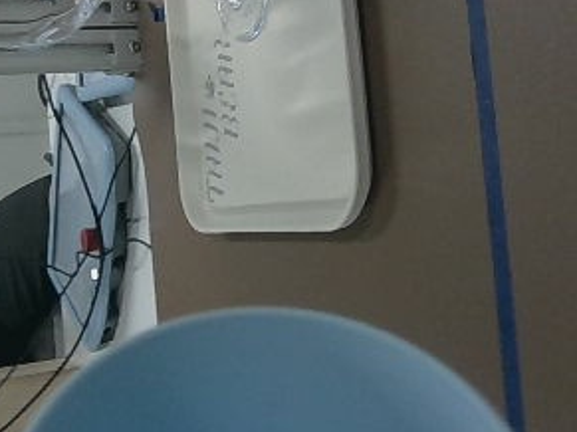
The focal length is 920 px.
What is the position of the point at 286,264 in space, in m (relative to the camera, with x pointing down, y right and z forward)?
(0.028, -0.002, 0.541)

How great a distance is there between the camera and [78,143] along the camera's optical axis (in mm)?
1135

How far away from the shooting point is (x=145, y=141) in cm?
71.6

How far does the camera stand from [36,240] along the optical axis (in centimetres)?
144.1

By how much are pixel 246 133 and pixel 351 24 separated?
0.458ft

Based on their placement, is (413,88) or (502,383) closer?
(502,383)

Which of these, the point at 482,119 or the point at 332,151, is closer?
the point at 482,119

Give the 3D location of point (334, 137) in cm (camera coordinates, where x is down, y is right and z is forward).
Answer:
(-4.1, 2.3, 47.9)

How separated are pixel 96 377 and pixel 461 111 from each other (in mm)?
241

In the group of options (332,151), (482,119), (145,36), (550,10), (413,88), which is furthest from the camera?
(145,36)

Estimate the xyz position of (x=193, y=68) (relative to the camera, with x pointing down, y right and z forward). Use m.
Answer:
(-0.101, -0.065, 0.621)

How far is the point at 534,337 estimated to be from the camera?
0.374 metres

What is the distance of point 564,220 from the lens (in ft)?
1.161

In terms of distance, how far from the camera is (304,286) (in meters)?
0.525

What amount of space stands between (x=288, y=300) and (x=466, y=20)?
215mm

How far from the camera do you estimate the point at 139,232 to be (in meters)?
1.050

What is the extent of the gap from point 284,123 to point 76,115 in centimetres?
67.6

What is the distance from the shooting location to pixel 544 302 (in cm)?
36.8

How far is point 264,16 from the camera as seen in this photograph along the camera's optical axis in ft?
1.741

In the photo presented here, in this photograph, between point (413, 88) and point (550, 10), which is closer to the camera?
point (550, 10)

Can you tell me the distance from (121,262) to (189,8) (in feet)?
1.723

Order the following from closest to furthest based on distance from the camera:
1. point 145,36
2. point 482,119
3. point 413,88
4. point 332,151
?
point 482,119 → point 413,88 → point 332,151 → point 145,36

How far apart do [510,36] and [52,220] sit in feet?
3.233
